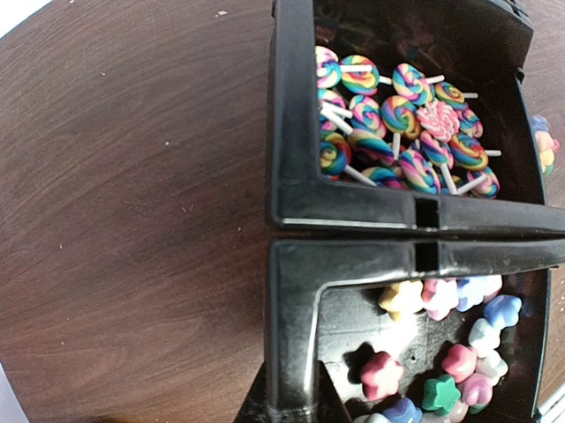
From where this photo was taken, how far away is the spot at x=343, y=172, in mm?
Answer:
approx. 136 millimetres
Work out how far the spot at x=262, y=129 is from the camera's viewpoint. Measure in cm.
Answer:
approx. 22.3 centimetres
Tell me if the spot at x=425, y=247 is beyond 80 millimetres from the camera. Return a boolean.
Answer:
false
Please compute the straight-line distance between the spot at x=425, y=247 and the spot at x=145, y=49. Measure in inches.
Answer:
approx. 11.3 inches
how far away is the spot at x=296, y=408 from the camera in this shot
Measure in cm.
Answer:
approx. 5.4 centimetres
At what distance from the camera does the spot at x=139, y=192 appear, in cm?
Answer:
approx. 21.3 centimetres
